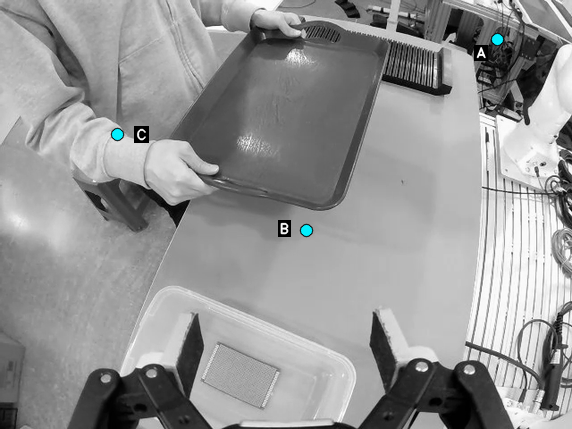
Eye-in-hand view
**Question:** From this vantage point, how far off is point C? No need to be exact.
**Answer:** 0.43 metres

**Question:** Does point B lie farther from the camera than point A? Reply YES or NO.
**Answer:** NO

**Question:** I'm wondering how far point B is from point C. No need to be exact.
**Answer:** 0.37 metres

